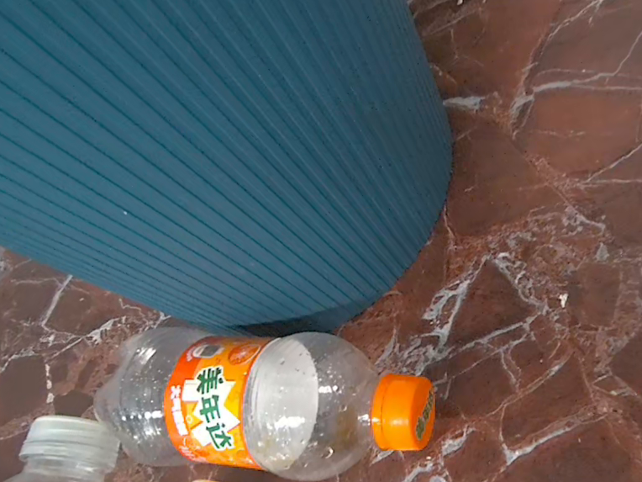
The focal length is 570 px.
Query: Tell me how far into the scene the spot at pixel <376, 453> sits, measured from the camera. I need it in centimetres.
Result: About 27.1 centimetres
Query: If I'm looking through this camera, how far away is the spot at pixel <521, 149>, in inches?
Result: About 12.1 inches
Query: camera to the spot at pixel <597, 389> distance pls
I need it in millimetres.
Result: About 228 millimetres
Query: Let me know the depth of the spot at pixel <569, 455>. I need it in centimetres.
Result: About 22.2 centimetres
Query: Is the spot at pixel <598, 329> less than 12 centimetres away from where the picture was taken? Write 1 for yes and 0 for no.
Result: 0
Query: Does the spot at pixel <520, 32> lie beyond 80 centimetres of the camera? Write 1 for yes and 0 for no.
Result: 0
